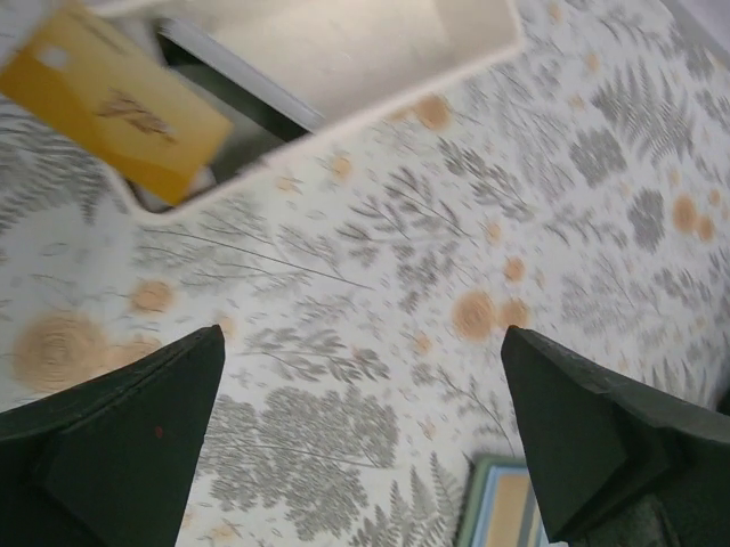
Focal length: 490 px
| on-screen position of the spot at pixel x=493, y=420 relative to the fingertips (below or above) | below |
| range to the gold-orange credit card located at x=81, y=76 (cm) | 21.3 |
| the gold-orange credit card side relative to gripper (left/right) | left |
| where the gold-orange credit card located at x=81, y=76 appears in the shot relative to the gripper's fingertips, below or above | above |
